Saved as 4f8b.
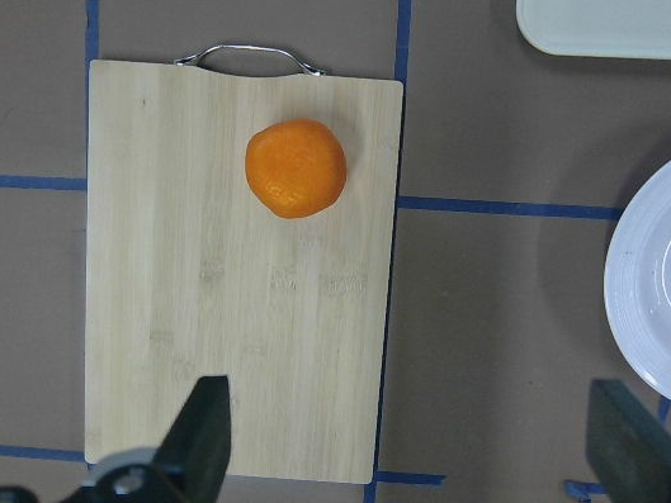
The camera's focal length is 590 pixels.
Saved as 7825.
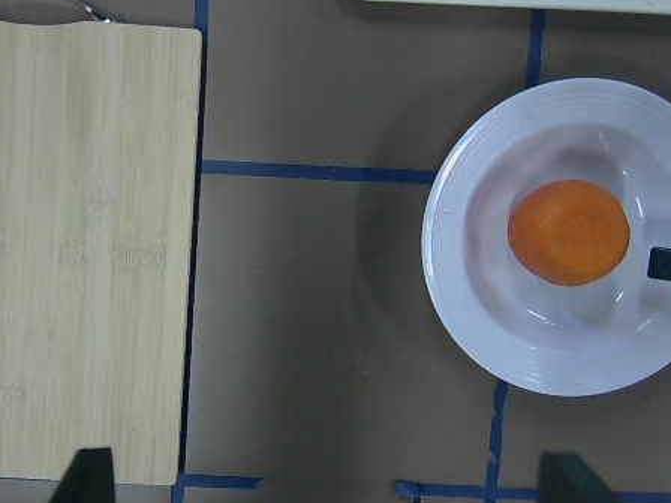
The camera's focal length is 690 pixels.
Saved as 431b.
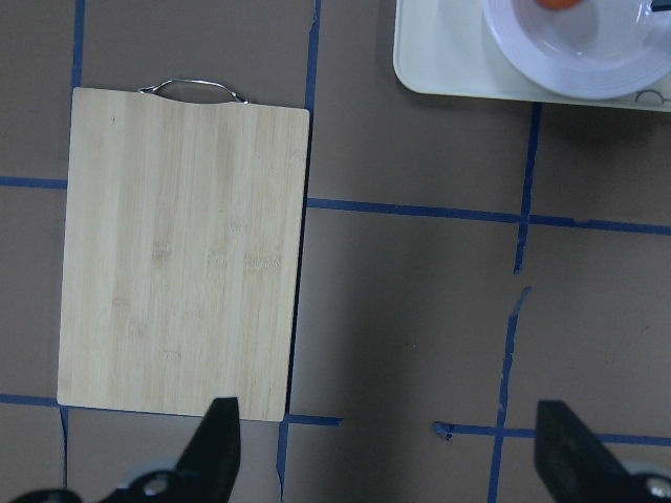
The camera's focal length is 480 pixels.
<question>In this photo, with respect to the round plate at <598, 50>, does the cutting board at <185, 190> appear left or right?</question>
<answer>Left.</answer>
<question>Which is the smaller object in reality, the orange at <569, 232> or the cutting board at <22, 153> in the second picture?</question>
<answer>The orange.</answer>
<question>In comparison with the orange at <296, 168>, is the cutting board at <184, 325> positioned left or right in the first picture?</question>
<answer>Left.</answer>
